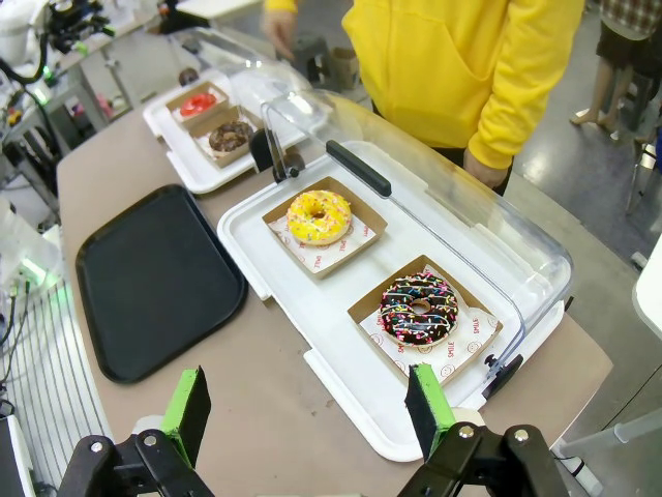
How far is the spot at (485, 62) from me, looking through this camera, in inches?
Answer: Roughly 19.8 in.
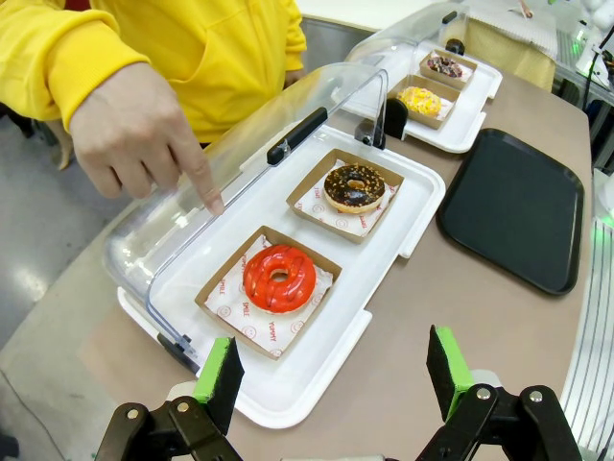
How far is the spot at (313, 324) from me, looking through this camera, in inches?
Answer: Roughly 16.6 in.
